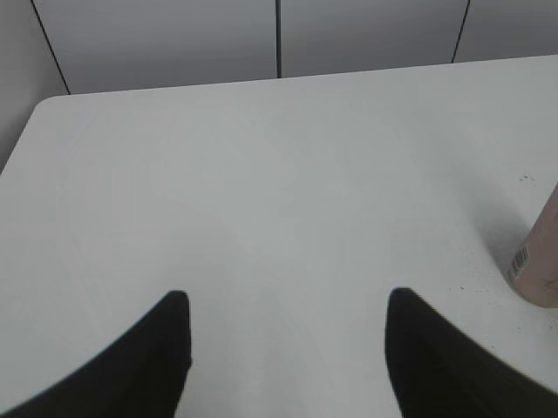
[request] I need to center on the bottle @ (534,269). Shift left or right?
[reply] right
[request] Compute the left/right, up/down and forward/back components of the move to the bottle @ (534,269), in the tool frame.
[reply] right: 7.8 inches; down: 4.1 inches; forward: 8.0 inches
